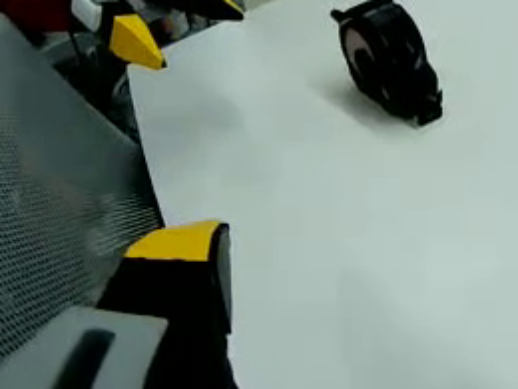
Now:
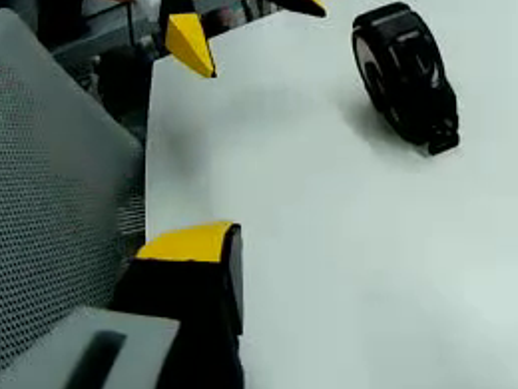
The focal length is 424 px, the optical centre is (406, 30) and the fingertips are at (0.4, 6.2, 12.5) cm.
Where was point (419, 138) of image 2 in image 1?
[408, 112]
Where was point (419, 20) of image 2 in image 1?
[403, 11]
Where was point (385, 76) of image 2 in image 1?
[377, 60]
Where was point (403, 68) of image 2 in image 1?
[393, 52]
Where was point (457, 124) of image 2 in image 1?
[440, 99]
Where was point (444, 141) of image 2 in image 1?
[431, 114]
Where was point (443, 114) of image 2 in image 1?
[426, 91]
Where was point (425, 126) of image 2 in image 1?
[412, 102]
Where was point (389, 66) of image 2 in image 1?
[381, 51]
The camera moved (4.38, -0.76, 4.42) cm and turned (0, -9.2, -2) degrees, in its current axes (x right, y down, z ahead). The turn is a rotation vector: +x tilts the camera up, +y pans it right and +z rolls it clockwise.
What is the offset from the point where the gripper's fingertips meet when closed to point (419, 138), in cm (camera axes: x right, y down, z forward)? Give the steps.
Same point in image 1: (408, 112)
Lens distortion: small
Without the rotation = (408, 112) rotated by (0, 9.2, 2) degrees = (474, 114)
Shift in x = 474 - 419 = 55 px
Pixels from centre = 474 - 406 = 68 px
Depth = (focal length * move right - pixels from centre * move ahead) / shift = (424 * 4.38 - 68 * 4.42) / 55 = (1857.12 - 300.56) / 55 = 1556.56 / 55 = 28.3 cm
Right of the camera ≈ 0.9 cm
Down from the camera ≈ 7.4 cm
Offset = (right, down, depth) - fingertips = (0.9, 7.4, 28.3) - (0.4, 6.2, 12.5) = (0.5, 1.2, 15.8) cm
Between the fingers? no
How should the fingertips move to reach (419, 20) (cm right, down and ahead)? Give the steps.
Same point in image 1: (403, 11)
Lens distortion: small
Without the rotation = (403, 11) rotated by (0, 9.2, 2) degrees = (472, 12)
Shift in x = 472 - 419 = 53 px
Pixels from centre = 472 - 406 = 66 px
Depth = (focal length * move right - pixels from centre * move ahead) / shift = (424 * 4.38 - 66 * 4.42) / 53 = (1857.12 - 291.72) / 53 = 1565.4 / 53 = 29.5 cm
Right of the camera = (x - centre x) * depth / focal length = (419 - 406) * 29.5 / 424 = 0.9 cm
Down from the camera = (y - centre y) * depth / focal length = (20 - 30) * 29.5 / 424 = -0.7 cm
Offset = (right, down, depth) - fingertips = (0.9, -0.7, 29.5) - (0.4, 6.2, 12.5) = (0.5, -6.9, 17.0) cm
Between the fingers? no
